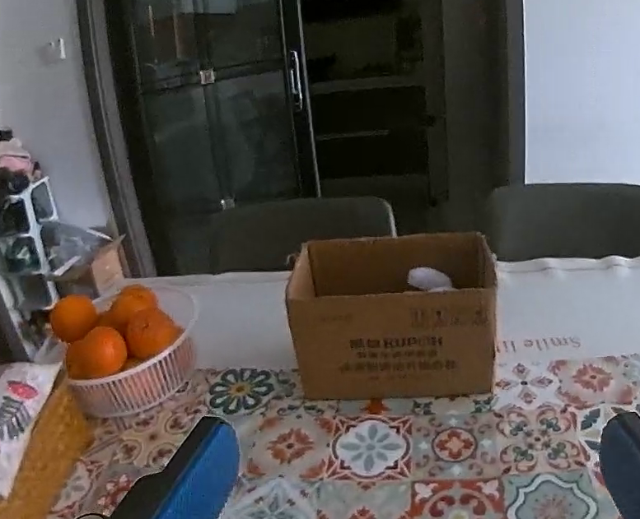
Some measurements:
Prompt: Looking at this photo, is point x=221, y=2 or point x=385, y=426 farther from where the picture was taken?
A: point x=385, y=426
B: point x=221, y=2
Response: B

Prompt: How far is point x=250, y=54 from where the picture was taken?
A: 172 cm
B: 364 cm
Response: A

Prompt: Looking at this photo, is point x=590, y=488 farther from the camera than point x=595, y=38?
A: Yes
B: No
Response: B

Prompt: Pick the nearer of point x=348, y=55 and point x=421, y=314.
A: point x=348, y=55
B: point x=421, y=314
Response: B

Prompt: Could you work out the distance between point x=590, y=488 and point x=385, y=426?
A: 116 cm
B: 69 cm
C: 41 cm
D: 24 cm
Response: D

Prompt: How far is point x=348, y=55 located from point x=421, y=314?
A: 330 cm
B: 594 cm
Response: A

